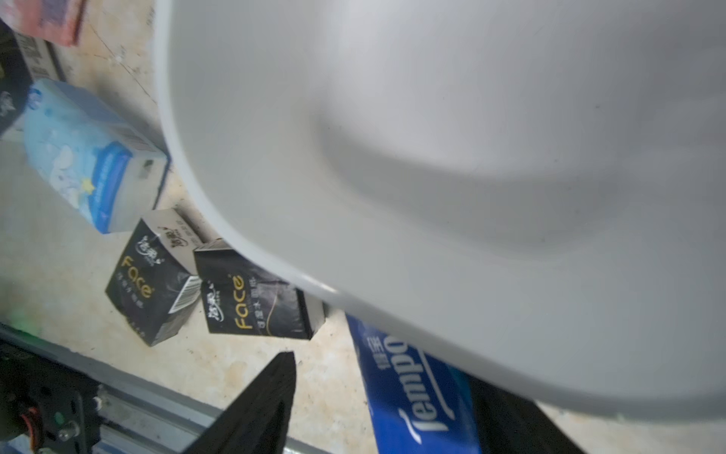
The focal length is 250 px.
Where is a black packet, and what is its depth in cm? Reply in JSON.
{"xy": [253, 303], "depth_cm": 12.3}
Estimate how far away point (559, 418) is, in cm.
11.6
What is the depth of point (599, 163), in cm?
9.7
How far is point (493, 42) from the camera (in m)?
0.103
